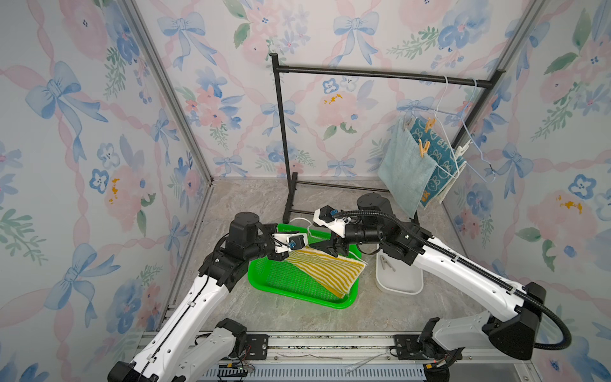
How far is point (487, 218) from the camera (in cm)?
91.5
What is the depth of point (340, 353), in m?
0.75
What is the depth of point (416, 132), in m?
0.92
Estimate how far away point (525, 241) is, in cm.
74.9
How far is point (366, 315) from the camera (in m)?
0.82
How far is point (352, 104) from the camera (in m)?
0.97
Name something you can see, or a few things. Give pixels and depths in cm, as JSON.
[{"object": "white clothespin", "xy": [460, 150], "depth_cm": 74.9}, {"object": "aluminium base rail", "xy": [270, 357], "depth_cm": 74.9}, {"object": "teal patterned towel", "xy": [430, 139], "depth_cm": 85.3}, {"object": "white hanger", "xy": [448, 138], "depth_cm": 70.2}]
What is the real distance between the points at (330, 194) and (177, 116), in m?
0.74
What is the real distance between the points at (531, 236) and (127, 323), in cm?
125.1
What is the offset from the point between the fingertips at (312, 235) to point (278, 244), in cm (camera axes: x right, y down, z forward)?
-9.1, 1.7, -4.0
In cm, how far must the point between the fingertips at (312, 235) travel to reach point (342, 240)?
10.6
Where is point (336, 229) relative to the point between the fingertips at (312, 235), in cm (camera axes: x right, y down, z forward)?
5.7, -2.7, -9.3
